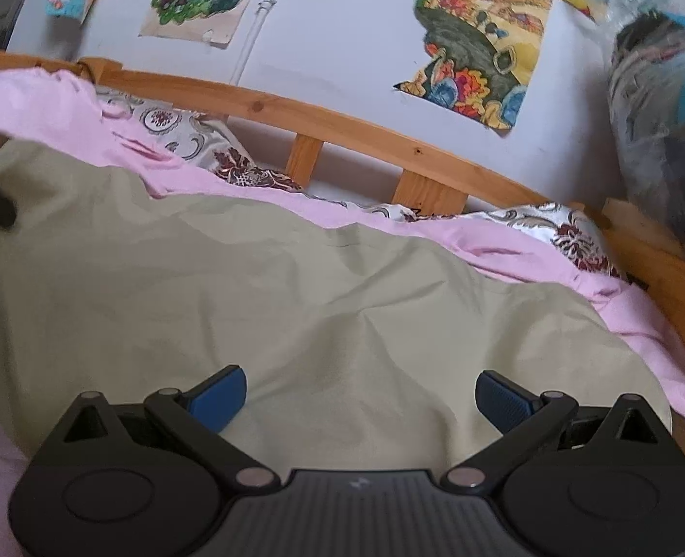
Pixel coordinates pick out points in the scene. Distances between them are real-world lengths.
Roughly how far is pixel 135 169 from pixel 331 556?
0.476m

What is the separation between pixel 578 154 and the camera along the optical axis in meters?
0.583

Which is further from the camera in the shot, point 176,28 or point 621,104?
point 176,28

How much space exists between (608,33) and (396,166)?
0.591 metres

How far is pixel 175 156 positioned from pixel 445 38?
1.718 ft

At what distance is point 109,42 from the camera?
1.942ft

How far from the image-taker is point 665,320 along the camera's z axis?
0.307 m

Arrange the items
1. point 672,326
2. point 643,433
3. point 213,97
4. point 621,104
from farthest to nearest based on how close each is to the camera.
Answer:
point 213,97 → point 621,104 → point 672,326 → point 643,433

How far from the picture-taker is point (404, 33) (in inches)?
22.02

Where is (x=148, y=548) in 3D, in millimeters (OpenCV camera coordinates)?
(-28, 38, 35)

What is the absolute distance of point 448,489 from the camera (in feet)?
0.171

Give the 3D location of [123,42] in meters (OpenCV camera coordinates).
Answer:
(-0.519, -0.551, 0.591)

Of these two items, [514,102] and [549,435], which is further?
[514,102]

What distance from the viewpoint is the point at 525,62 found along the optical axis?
1.781 ft

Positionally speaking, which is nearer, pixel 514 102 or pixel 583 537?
pixel 583 537

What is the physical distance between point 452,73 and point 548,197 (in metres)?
0.307

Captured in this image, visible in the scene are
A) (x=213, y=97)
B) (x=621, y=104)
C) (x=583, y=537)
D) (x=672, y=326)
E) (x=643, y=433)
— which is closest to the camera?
(x=583, y=537)

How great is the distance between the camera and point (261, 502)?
49 mm

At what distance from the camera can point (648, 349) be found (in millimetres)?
269

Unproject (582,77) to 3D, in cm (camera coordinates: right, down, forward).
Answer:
(48.1, -41.6, 53.0)

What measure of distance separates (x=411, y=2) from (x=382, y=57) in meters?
0.139

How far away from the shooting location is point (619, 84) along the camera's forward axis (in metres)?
0.390

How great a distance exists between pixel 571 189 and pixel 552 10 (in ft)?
1.293
